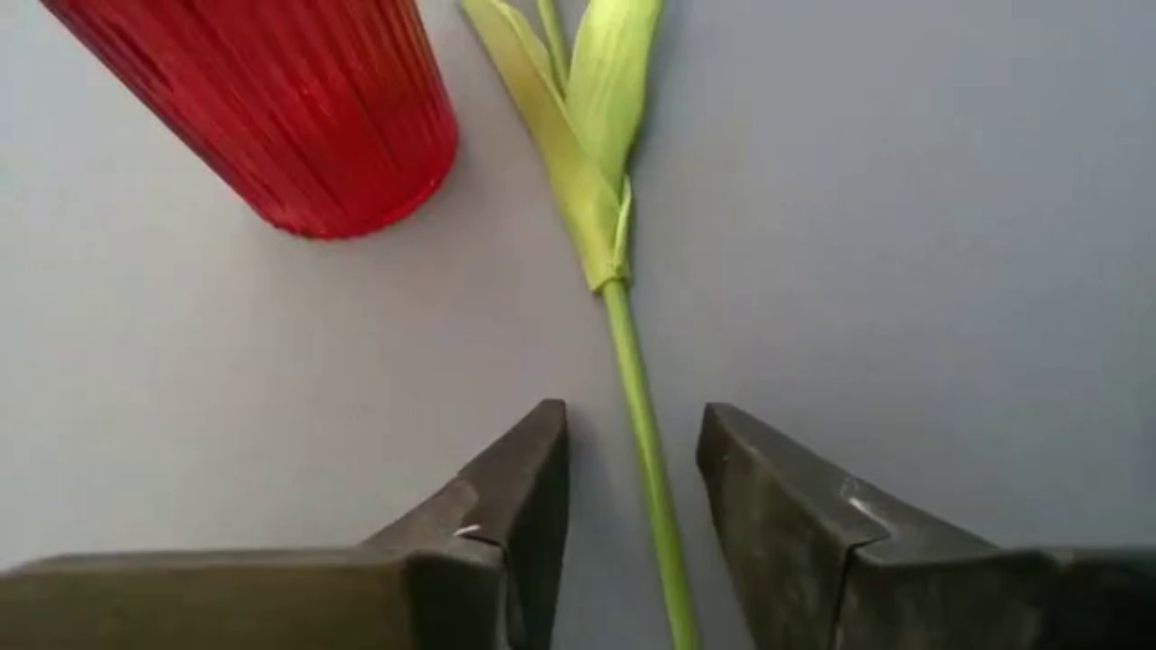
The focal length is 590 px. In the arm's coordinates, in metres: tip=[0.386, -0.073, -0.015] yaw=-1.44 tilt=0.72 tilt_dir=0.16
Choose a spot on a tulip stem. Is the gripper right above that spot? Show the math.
Tulip stem: at (636, 425)
Spot straight below the gripper: (638, 432)
Gap right in the image ≈ -0.001 m
Gap up in the image ≈ -0.001 m
Image right, in the arm's axes = (cos(yaw), sin(yaw)) = (cos(-1.44), sin(-1.44)) = (0.130, -0.991)
Image up, in the arm's axes = (-sin(yaw), cos(yaw)) = (0.991, 0.130)
Move = gap right · image right + gap up · image up = -0.001 · (0.130, -0.991) + (-0.001) · (0.991, 0.130) = (-0.001, 0.001) m
New position = tip + move = (0.386, -0.073) + (-0.001, 0.001) = (0.385, -0.072) m
Distance to move = √((-0.001)² + 0.001²) = 0.001 m
Lined up (within 0.02 m)? 0.001 < 0.02, so yes
